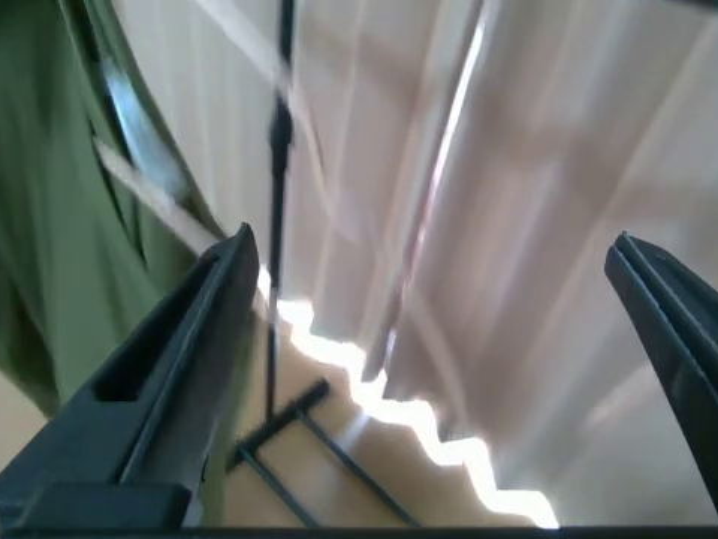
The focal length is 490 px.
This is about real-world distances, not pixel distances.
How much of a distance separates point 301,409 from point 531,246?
2.259 feet

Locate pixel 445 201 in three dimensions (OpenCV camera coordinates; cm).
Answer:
(15.1, -11.8, 83.9)

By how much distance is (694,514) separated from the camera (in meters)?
0.861

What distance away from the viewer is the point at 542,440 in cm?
100.8

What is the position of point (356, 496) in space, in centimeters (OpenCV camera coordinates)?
(-0.3, 49.0, 105.3)

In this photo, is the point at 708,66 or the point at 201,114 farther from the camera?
the point at 201,114

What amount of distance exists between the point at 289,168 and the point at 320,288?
0.990 ft

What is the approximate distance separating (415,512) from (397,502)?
4.4 centimetres

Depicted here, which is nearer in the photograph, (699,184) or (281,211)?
(699,184)

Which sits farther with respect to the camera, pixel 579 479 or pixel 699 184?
pixel 579 479

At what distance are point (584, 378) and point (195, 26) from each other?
103.2cm

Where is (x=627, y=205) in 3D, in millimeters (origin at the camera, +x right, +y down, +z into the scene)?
(386, -92, 667)

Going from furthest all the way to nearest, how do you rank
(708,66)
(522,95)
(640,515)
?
(640,515) → (522,95) → (708,66)

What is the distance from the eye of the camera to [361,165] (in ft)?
2.978

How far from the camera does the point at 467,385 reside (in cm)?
105.8

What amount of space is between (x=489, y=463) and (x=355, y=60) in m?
0.919

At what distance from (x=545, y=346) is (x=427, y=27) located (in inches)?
23.14

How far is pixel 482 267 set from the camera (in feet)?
2.897

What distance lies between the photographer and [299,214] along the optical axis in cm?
110.5

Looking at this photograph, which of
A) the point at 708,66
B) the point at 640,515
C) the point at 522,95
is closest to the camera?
the point at 708,66

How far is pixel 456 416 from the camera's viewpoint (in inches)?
44.63

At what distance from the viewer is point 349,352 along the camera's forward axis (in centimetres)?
126.9

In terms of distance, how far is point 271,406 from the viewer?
1.181 meters
